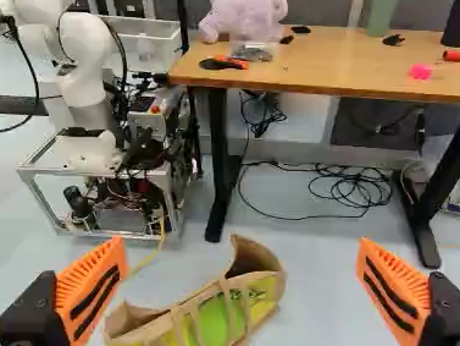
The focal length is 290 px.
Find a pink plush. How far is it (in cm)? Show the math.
Location: (245, 7)
Opposite edges: (209, 11), (287, 11)
Apparent size = 287 − 209 = 78 px
Real size ≈ 26.4 cm
Depth = focal length × real size / apparent size = 290 × 26.4 / 78 = 98.2 cm
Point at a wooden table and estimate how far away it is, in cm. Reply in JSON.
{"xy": [327, 62], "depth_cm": 87.4}
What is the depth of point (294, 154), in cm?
164.9
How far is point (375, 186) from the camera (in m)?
1.522
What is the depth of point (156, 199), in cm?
107.8
